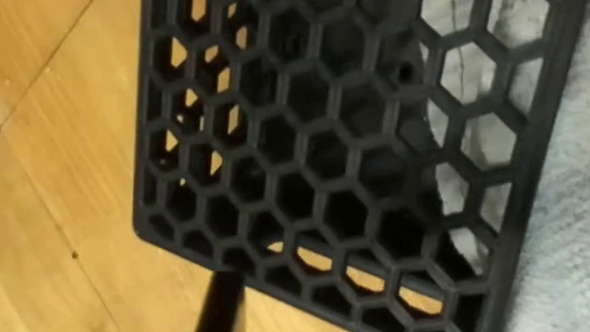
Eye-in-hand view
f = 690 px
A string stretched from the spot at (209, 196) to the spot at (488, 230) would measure 9 cm.
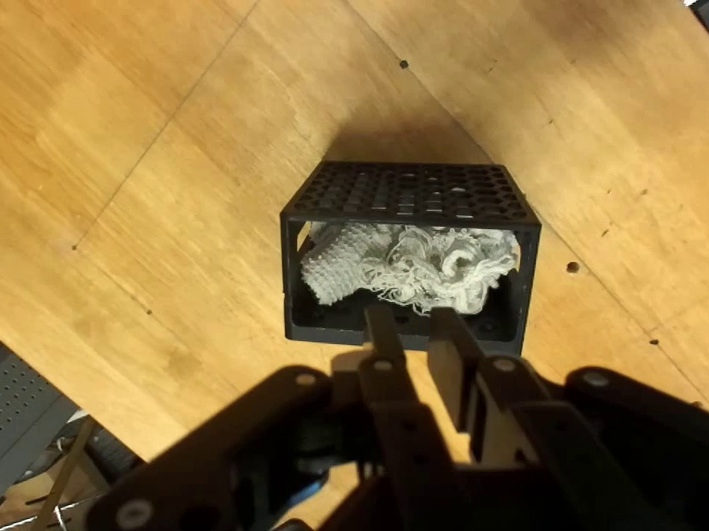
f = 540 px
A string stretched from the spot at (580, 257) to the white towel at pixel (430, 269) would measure 17 cm.
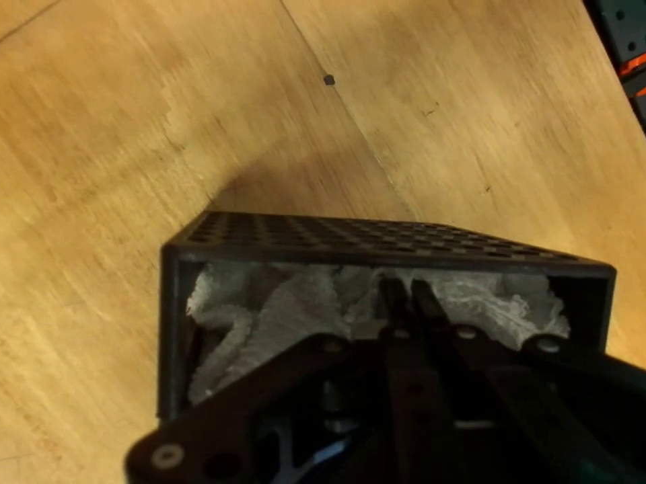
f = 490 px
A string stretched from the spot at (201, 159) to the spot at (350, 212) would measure 8 cm.
